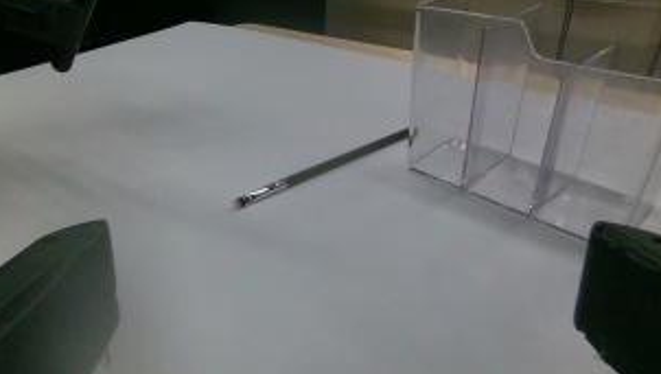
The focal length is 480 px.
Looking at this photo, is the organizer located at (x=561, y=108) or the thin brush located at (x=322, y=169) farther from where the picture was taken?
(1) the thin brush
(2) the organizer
1
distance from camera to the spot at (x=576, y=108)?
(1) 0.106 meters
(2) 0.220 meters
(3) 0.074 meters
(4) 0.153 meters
2
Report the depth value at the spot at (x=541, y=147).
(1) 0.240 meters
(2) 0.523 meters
1
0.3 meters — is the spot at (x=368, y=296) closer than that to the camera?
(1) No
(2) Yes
2
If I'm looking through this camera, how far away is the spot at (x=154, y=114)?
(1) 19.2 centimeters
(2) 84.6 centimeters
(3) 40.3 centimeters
3
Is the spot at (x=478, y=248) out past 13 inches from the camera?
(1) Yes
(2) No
2
